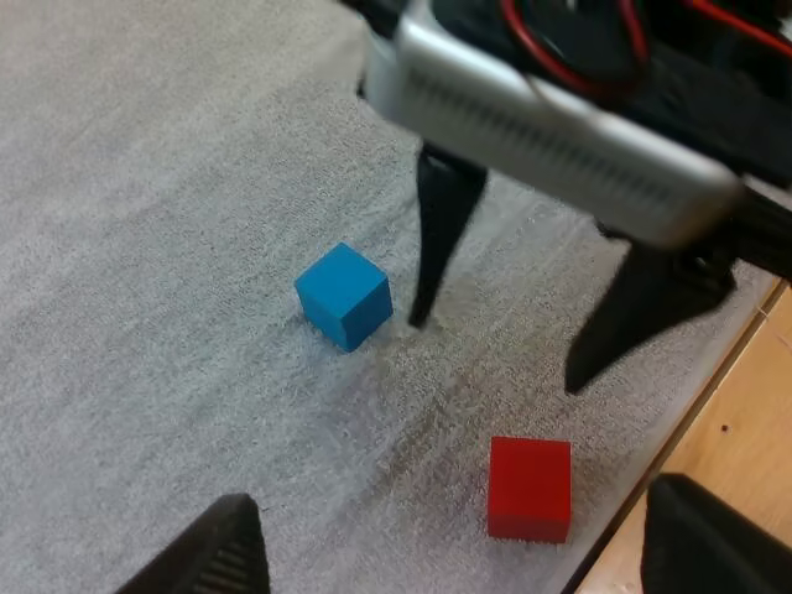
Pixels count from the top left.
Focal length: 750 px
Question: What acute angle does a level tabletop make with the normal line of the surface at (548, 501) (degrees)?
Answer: 73°.

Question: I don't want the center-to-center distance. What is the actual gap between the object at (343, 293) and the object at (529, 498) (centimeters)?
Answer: 11.3cm.

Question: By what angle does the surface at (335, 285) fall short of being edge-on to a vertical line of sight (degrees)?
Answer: 89°.

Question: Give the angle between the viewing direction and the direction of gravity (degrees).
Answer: 34°.

